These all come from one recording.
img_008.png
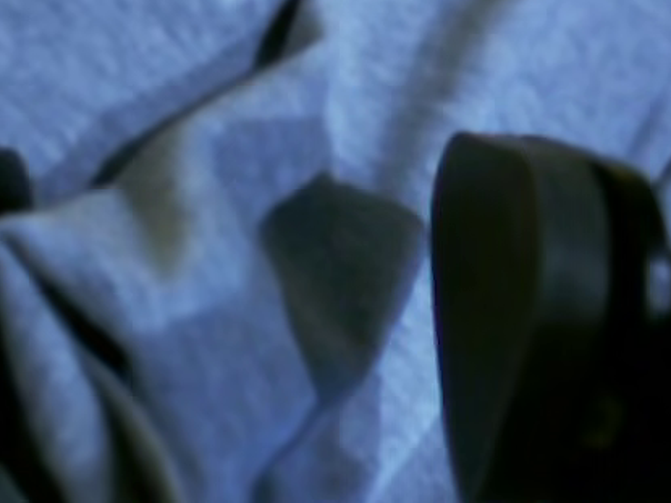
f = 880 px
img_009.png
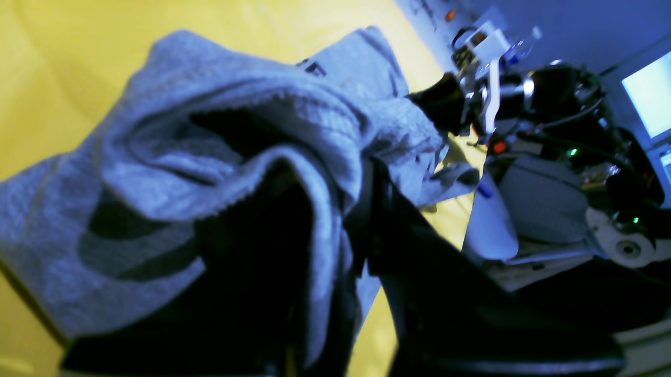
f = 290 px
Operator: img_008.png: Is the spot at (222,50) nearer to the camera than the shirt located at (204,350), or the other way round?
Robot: the shirt located at (204,350)
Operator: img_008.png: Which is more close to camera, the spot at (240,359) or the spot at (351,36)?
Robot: the spot at (240,359)
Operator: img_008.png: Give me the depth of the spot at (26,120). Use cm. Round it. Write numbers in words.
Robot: thirteen centimetres
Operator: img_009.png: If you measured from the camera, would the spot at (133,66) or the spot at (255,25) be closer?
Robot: the spot at (133,66)
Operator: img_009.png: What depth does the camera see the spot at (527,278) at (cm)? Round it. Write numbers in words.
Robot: one hundred thirteen centimetres
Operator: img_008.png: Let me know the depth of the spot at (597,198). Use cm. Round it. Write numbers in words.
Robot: nine centimetres
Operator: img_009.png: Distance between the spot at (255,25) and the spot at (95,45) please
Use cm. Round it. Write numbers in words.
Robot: fourteen centimetres
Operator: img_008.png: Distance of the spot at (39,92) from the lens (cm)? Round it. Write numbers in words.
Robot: thirteen centimetres
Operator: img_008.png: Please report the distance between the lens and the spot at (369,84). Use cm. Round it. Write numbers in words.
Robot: fifteen centimetres
